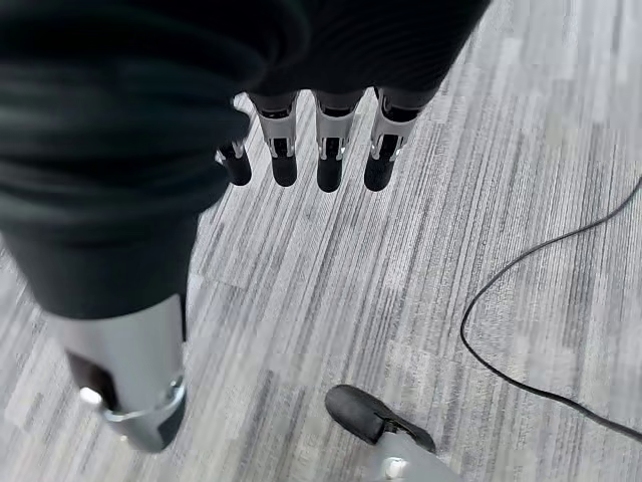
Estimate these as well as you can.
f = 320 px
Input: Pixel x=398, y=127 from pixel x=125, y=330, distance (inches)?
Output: 4.8 inches
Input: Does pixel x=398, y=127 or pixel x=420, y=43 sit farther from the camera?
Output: Pixel x=398, y=127
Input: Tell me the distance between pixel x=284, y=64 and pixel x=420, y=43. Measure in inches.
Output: 1.3 inches
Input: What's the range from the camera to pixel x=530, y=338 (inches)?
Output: 21.4 inches
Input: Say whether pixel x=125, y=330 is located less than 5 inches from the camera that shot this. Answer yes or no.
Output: Yes
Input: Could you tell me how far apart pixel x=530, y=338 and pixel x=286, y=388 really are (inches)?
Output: 17.4 inches
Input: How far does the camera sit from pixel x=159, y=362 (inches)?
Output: 2.8 inches
